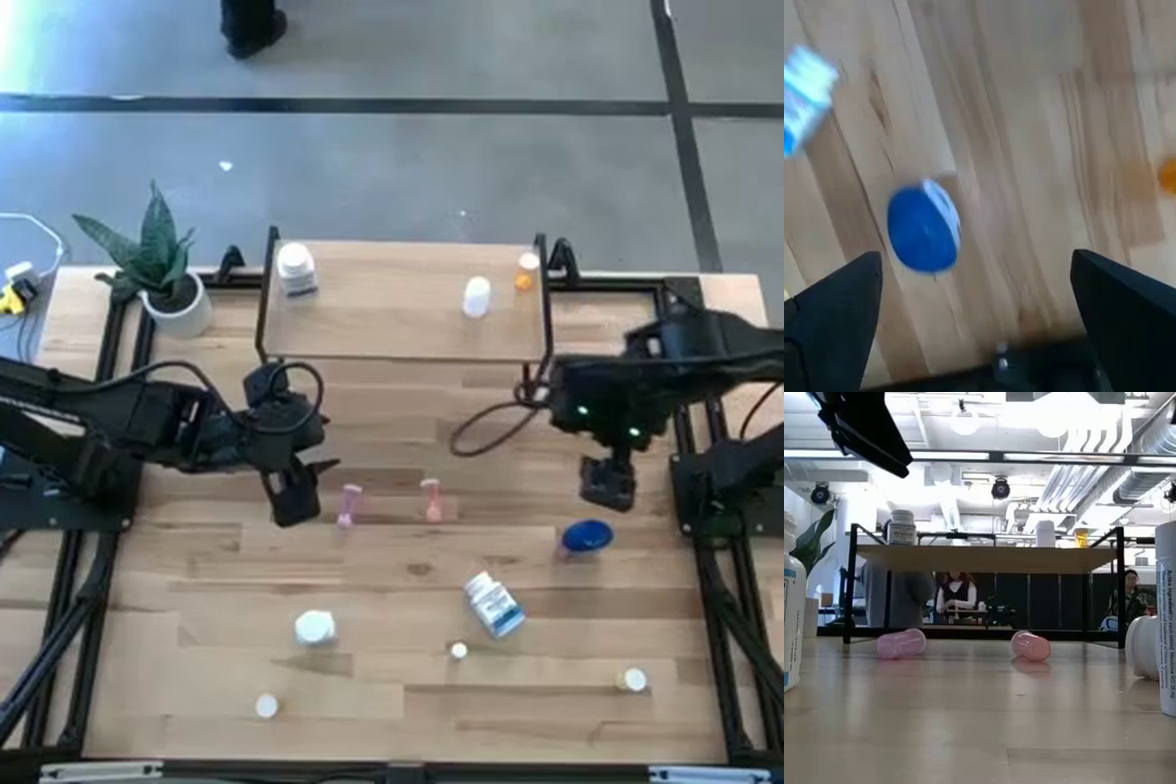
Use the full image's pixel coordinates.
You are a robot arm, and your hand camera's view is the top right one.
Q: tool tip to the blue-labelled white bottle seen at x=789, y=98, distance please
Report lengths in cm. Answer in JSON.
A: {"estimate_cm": 25.5}
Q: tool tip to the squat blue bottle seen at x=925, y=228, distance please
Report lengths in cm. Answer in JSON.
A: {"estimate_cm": 14.6}
